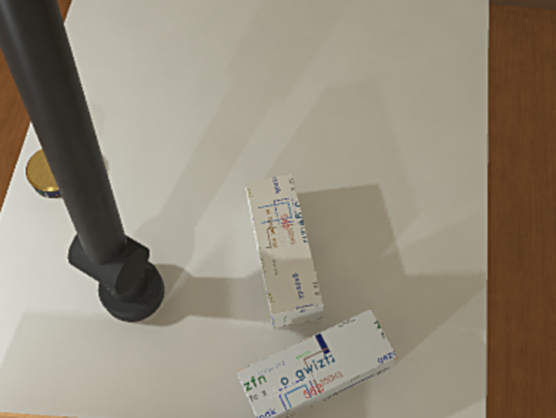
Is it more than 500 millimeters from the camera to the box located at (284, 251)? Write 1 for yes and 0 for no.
1
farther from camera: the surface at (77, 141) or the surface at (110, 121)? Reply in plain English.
Of the surface at (77, 141) and the surface at (110, 121), the one with the larger depth is the surface at (110, 121).
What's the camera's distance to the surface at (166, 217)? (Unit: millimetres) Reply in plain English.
Relative to the camera, the surface at (166, 217) sits at a depth of 1066 millimeters.
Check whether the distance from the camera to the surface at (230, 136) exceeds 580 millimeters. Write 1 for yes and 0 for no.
1
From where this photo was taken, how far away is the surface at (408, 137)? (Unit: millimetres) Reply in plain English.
Measured from the camera, the surface at (408, 137) is 1120 millimeters away.
